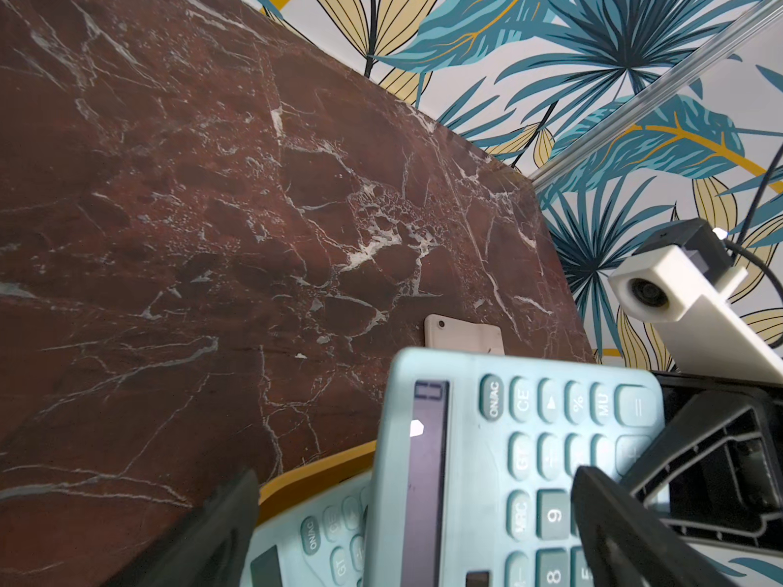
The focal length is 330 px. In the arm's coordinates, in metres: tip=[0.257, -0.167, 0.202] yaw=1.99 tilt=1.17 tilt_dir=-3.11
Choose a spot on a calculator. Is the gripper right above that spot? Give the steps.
Calculator: at (492, 427)
Going straight down, the gripper lands at: (221, 500)
Error right in the image ~ 0.047 m
Error up in the image ~ 0.021 m
Image right, in the arm's axes = (cos(yaw), sin(yaw)) = (cos(1.99), sin(1.99)) = (-0.407, 0.913)
Image up, in the arm's axes = (-sin(yaw), cos(yaw)) = (-0.913, -0.407)
Move = error right * image right + error up * image up = 0.047 * (-0.407, 0.913) + 0.021 * (-0.913, -0.407) = (-0.038, 0.034) m
Goal = tip + move = (0.257, -0.167) + (-0.038, 0.034) = (0.219, -0.133) m
Length of the move = sqrt((-0.038)**2 + 0.034**2) = 0.051 m
Lined up (within 0.02 m)? 0.051 >= 0.02, so no
